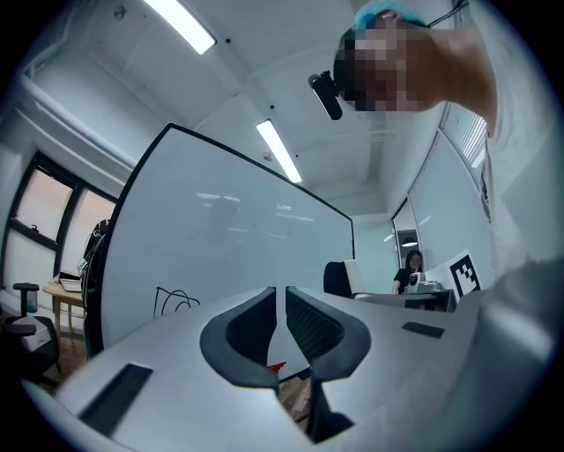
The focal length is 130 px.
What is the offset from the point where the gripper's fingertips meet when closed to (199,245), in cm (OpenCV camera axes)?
(-23.7, 0.6, 22.9)

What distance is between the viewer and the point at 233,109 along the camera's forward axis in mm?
1469

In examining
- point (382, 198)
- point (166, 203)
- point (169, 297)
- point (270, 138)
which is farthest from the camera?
point (382, 198)

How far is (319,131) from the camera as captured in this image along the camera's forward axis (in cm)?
184.1

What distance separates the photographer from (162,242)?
0.919 feet

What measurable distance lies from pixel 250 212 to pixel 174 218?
24.1 cm

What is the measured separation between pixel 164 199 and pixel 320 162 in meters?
2.681

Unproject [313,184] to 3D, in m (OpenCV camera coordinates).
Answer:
(0.781, -0.967, 3.127)

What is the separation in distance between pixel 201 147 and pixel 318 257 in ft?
2.227

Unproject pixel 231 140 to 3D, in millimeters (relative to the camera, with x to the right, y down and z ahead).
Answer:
(-852, -1433, 1984)

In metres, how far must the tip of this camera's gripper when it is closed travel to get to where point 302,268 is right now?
0.472

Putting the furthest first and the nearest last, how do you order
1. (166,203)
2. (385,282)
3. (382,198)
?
(382,198)
(385,282)
(166,203)

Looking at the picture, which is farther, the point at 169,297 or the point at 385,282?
the point at 385,282

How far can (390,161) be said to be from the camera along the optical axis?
5.942 ft

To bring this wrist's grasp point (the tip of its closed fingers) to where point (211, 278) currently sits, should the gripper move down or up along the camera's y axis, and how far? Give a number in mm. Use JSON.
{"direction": "down", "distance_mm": 100}

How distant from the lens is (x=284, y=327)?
435 mm

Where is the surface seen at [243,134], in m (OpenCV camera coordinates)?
(-0.610, -1.463, 1.887)

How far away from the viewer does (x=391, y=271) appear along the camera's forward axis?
6.491ft

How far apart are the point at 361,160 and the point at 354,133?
0.628 meters

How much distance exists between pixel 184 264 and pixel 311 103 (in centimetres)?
220.3

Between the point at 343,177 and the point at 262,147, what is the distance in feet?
6.100

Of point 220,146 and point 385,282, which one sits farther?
point 385,282

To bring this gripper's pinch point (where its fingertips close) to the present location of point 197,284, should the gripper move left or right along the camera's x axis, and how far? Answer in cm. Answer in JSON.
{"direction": "left", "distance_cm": 23.6}

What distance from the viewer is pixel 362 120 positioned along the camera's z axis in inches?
59.55

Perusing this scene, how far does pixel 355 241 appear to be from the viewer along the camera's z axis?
246.2cm

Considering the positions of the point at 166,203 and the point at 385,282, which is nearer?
the point at 166,203

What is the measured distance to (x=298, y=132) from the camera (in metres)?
1.895
